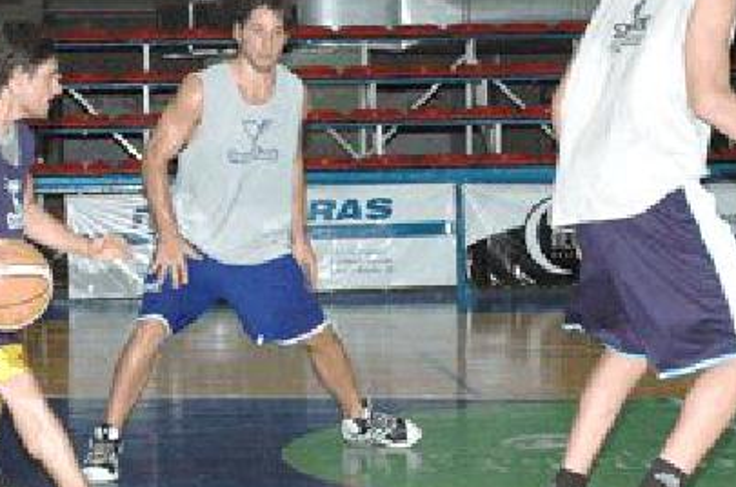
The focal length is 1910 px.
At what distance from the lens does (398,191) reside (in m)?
16.0

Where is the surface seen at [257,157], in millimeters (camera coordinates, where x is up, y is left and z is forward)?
(360, 462, 7931)

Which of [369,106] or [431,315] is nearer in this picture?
[431,315]

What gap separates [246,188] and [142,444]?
4.58ft

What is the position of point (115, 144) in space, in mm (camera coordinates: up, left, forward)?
(1163, 2966, 22350)

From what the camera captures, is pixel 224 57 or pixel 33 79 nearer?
pixel 33 79

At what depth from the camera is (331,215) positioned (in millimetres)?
15944

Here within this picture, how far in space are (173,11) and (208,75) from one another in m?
14.2

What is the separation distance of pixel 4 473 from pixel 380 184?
832 cm

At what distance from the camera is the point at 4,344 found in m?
6.18

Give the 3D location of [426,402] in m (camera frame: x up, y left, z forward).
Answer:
(-0.81, -0.30, 9.80)

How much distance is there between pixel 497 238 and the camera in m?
15.8

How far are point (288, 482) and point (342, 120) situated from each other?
11.3 m

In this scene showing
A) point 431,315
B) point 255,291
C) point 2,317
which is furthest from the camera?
point 431,315

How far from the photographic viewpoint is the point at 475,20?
20.9 metres

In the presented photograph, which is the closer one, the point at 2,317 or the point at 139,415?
the point at 2,317

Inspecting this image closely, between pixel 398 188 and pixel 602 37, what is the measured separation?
10093mm

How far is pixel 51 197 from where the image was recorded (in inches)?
735

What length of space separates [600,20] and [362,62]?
14428 mm

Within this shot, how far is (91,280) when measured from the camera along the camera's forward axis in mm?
15719

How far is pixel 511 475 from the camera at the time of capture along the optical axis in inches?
301

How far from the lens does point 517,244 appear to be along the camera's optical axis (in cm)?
1583

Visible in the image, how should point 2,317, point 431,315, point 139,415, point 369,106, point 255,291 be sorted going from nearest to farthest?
point 2,317 < point 255,291 < point 139,415 < point 431,315 < point 369,106
